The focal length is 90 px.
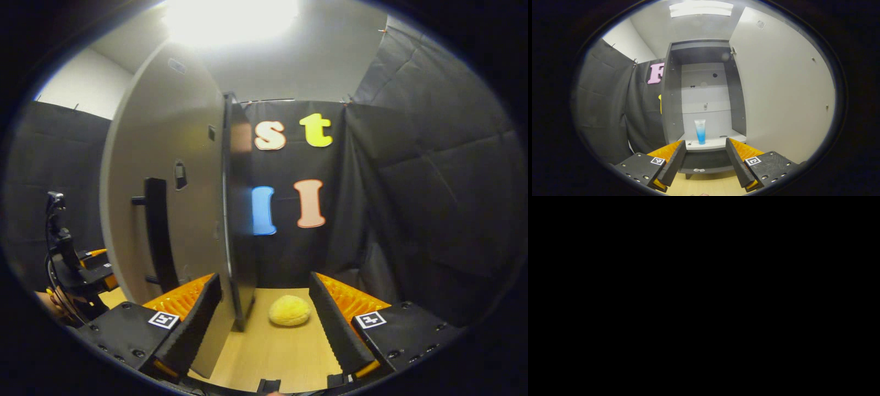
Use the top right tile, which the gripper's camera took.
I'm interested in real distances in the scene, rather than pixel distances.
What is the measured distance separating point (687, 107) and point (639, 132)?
0.808 m

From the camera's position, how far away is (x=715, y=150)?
35.6 centimetres

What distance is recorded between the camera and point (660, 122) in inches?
34.38

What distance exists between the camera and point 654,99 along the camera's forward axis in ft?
3.051

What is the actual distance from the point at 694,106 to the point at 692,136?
10.42 inches

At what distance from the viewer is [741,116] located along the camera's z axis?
17.43 inches

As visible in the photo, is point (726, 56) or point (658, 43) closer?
point (726, 56)

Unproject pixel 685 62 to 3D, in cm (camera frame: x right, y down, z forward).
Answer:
(-17.4, -36.1, 67.2)

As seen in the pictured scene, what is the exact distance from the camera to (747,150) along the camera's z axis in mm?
90

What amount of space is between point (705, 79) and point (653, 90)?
0.700 metres

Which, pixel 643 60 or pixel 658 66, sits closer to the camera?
pixel 658 66

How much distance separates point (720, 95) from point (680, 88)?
0.326 metres

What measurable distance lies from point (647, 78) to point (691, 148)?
45.35 inches

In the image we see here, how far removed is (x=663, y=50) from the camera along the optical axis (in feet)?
6.957

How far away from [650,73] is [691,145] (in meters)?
1.175

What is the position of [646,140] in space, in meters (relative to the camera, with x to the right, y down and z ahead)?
(-0.745, 0.578, 0.795)

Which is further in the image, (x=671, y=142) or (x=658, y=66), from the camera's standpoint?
(x=658, y=66)

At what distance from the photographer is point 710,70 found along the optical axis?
0.739 metres

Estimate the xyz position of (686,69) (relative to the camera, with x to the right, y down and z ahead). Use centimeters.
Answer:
(-17.8, -31.7, 73.8)

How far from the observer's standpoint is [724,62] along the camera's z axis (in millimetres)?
688

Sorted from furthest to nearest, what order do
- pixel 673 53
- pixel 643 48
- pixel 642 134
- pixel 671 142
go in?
pixel 643 48
pixel 642 134
pixel 673 53
pixel 671 142

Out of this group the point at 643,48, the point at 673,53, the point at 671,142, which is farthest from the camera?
the point at 643,48

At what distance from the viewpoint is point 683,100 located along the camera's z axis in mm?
688
